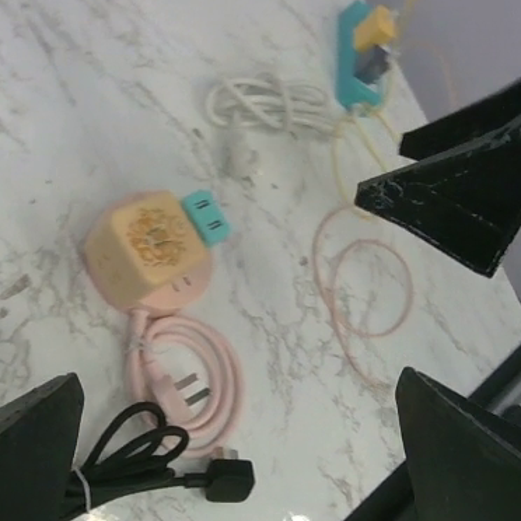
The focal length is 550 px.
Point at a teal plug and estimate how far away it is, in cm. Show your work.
Position in the image: (205, 214)
Edges: (193, 194), (222, 242)
Apparent size = √((222 − 193)² + (242 − 194)²) = 56 px
Real size ≈ 4.2 cm
Depth = focal length × real size / apparent size = 550 × 4.2 / 56 = 41.2 cm
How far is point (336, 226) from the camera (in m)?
0.603
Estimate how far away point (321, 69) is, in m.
0.674
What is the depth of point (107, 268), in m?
0.383
